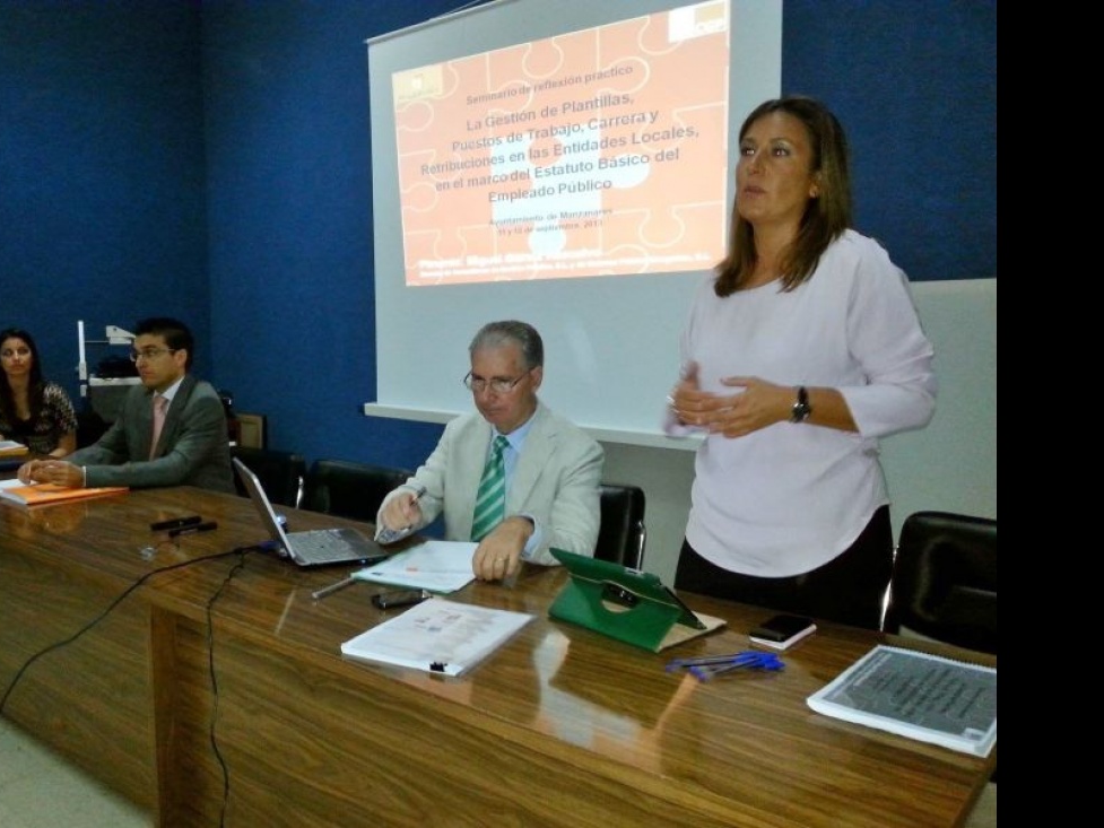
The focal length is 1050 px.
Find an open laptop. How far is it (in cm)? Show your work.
Position in the image: (311, 539)
Edge pixels: (229, 461), (367, 563)
Size in the image = sqrt((367 - 229)**2 + (563 - 461)**2) = 172 px
Real size ~ 35.0 cm
Depth = focal length * real size / size in the image = 1050 * 35.0 / 172 = 213.7 cm
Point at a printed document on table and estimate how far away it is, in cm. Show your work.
Position in the image: (436, 636)
Edge pixels: (342, 650), (531, 619)
Size in the image = sqrt((531 - 342)**2 + (650 - 619)**2) = 192 px
Real size ~ 30.0 cm
Depth = focal length * real size / size in the image = 1050 * 30.0 / 192 = 164.1 cm
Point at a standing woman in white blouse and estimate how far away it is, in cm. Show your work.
Position in the image: (798, 384)
Edge pixels: (793, 610), (802, 101)
Size in the image = sqrt((802 - 793)**2 + (610 - 101)**2) = 509 px
Real size ~ 87.3 cm
Depth = focal length * real size / size in the image = 1050 * 87.3 / 509 = 180.1 cm
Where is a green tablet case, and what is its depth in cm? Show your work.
Position in the image: (625, 604)
Edge pixels: (550, 551), (720, 627)
Size in the image = sqrt((720 - 550)**2 + (627 - 551)**2) = 186 px
Real size ~ 28.8 cm
Depth = focal length * real size / size in the image = 1050 * 28.8 / 186 = 162.6 cm
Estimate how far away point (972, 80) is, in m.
2.887
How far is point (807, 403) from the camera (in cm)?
172.7
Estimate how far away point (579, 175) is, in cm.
347.6
